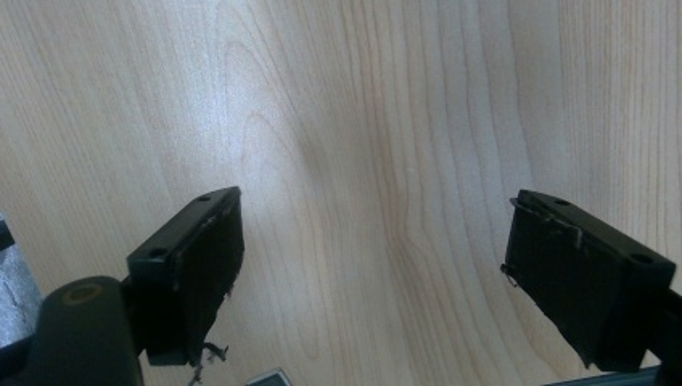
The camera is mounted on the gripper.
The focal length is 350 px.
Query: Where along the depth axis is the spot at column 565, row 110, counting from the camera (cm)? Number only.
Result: 14.9
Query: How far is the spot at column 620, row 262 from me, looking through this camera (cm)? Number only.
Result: 6.3
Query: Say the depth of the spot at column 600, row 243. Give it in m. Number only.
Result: 0.068
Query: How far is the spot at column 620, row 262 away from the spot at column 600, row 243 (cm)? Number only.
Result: 0.5
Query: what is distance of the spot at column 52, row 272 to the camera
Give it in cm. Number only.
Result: 16.8
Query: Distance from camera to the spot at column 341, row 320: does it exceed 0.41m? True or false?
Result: False
